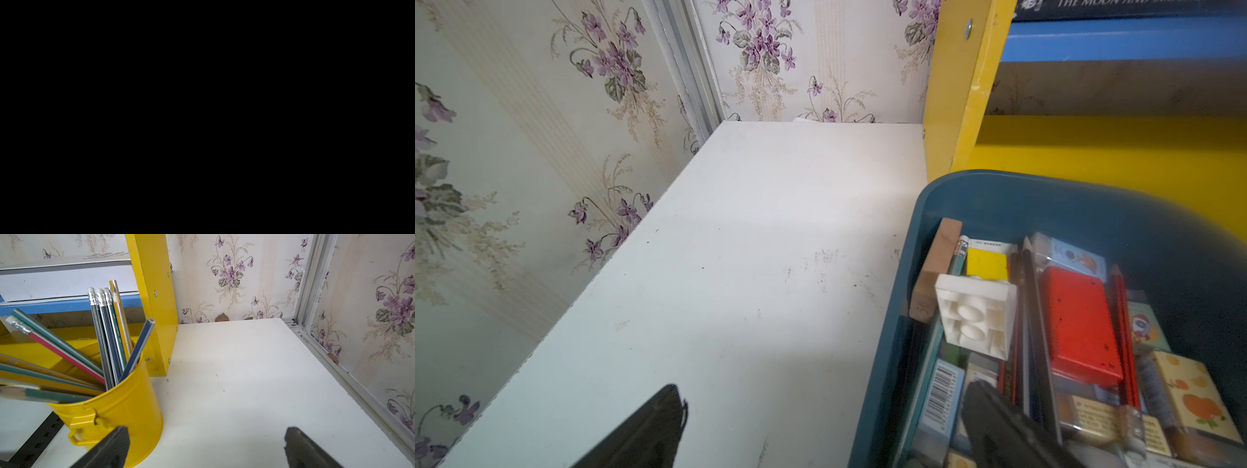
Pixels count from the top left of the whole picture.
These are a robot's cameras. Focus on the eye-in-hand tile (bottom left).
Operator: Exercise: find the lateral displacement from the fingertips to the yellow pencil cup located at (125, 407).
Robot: Left: 7.5 cm.
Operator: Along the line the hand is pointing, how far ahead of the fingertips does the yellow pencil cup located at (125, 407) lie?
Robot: Around 5.0 cm.
